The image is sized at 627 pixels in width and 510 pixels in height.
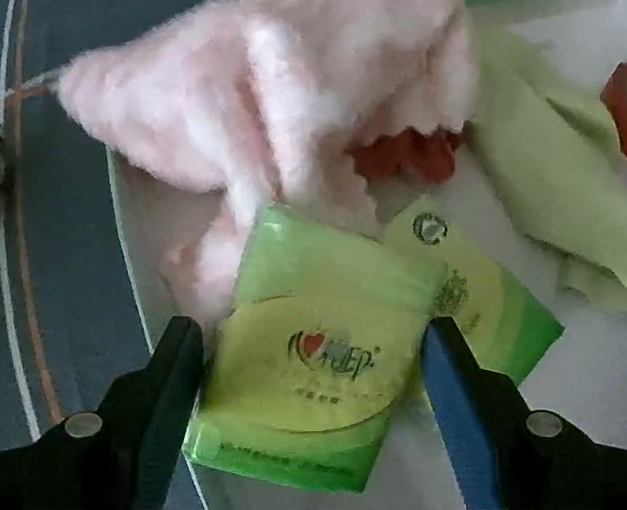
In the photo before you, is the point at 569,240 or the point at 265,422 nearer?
the point at 265,422

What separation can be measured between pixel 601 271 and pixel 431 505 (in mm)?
99

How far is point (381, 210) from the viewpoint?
162mm

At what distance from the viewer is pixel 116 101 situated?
12.8 cm

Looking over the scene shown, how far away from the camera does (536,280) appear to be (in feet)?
0.552

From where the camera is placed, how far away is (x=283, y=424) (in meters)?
0.110

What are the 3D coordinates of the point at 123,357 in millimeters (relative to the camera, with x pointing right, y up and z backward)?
(-62, -35, -157)

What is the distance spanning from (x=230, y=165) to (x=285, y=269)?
3.0 cm

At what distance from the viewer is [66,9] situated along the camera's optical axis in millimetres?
232

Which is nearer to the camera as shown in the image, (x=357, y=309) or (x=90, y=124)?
(x=357, y=309)

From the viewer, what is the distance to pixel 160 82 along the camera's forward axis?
119 millimetres

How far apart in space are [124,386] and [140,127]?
0.235ft

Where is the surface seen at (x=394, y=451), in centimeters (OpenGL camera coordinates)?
(2.5, -6.1, -14.6)

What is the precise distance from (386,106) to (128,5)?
6.68 inches

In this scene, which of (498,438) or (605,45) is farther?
(605,45)

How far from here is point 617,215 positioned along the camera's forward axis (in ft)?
0.519

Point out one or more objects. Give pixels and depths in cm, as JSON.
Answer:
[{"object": "green tissue pack", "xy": [311, 367], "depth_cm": 11.2}, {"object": "shallow white tray", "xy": [582, 359], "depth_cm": 15.7}, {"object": "blue plaid bed", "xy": [64, 375], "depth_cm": 15.3}]

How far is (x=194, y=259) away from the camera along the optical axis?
0.499 ft
